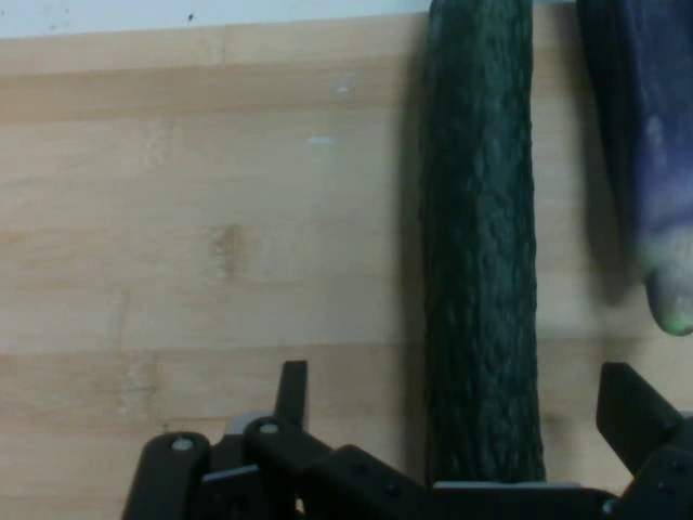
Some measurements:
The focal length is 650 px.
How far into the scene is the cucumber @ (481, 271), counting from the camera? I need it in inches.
About 7.4 inches.
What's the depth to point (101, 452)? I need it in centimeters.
About 21.5 centimeters.
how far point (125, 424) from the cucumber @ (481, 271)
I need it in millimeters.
About 126 millimeters.
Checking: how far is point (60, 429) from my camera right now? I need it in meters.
About 0.219 meters.
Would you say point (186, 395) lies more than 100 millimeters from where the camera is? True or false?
True.
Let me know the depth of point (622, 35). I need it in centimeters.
About 21.8 centimeters.
